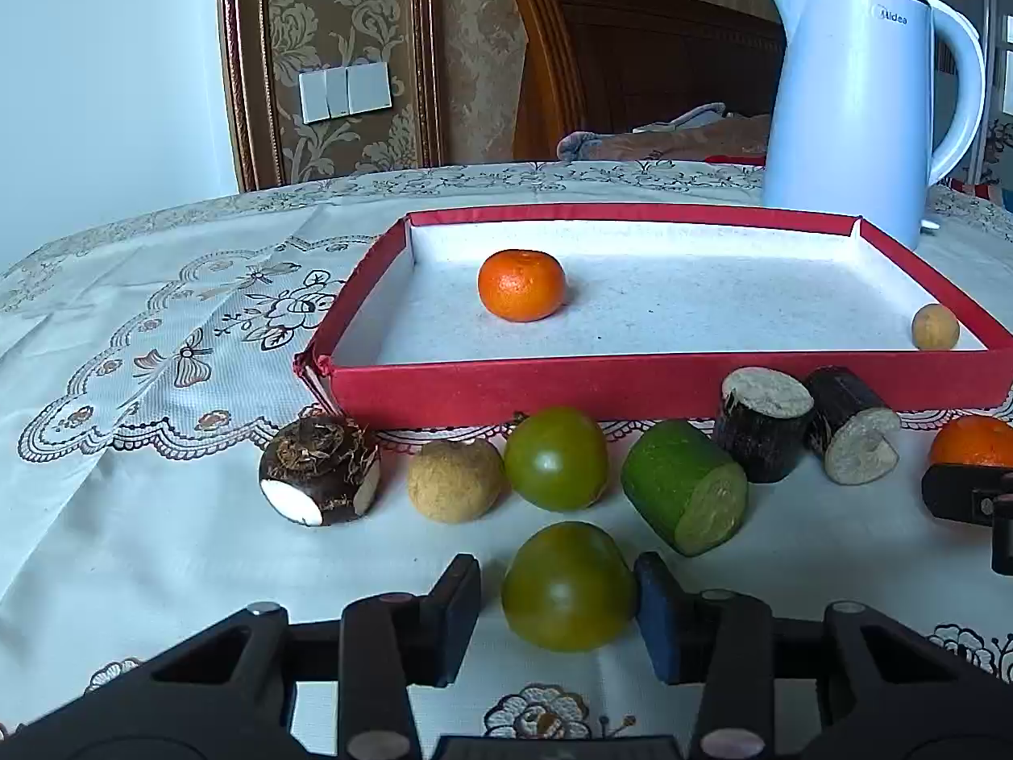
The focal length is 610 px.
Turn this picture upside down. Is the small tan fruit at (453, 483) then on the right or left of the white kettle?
Right

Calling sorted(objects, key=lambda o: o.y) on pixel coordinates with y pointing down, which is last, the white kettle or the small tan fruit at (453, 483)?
The small tan fruit

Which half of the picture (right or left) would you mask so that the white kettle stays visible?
Left

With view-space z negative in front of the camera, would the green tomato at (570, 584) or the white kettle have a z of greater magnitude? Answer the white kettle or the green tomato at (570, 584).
The white kettle

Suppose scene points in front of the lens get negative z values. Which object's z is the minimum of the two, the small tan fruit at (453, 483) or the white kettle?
The white kettle

